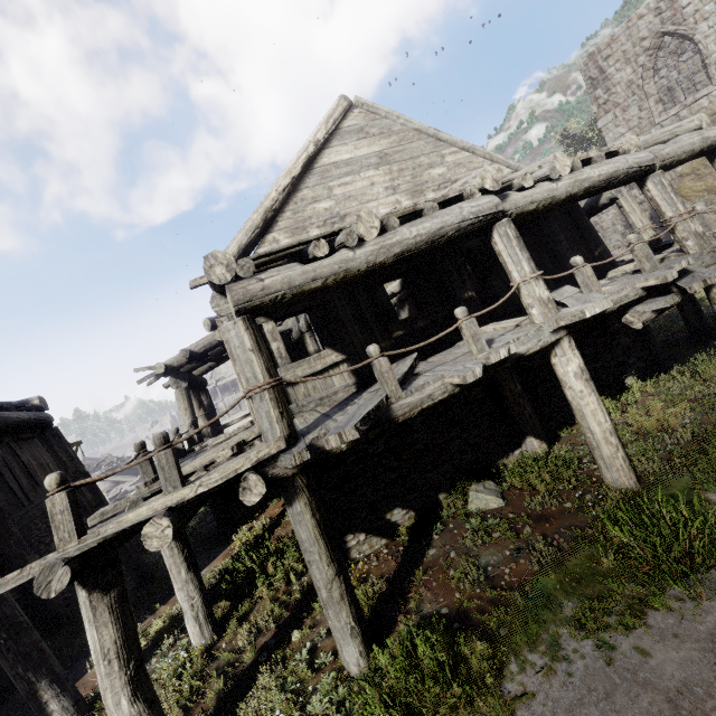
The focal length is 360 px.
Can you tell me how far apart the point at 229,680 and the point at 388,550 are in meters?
2.97

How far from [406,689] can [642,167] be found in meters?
9.46

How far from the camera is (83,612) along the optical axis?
3805 mm

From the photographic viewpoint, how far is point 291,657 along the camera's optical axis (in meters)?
5.01

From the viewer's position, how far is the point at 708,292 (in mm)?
7172

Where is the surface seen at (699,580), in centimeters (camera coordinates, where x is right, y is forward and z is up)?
(340, 357, -221)

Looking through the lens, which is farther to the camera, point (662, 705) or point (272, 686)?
point (272, 686)

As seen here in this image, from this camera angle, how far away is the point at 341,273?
511 centimetres

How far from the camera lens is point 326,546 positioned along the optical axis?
436cm

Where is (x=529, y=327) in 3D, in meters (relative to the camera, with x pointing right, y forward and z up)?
(2.78, 5.79, 0.50)

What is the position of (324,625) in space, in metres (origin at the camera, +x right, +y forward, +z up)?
(-0.50, 5.38, -4.03)

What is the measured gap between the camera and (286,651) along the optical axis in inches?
203

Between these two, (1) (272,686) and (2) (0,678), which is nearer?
(1) (272,686)

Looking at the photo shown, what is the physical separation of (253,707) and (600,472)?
5885 millimetres

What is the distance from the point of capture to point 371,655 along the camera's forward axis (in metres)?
4.29

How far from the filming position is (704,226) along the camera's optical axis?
888 centimetres

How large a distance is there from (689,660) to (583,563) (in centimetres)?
148

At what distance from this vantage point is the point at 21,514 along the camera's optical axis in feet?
32.7

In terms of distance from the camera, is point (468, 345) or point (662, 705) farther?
point (468, 345)

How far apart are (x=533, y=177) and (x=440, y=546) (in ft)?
22.4

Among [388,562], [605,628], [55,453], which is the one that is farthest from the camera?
[55,453]

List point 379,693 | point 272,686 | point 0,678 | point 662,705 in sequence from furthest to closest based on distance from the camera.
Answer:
point 0,678
point 272,686
point 379,693
point 662,705

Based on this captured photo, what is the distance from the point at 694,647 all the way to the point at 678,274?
20.1 feet
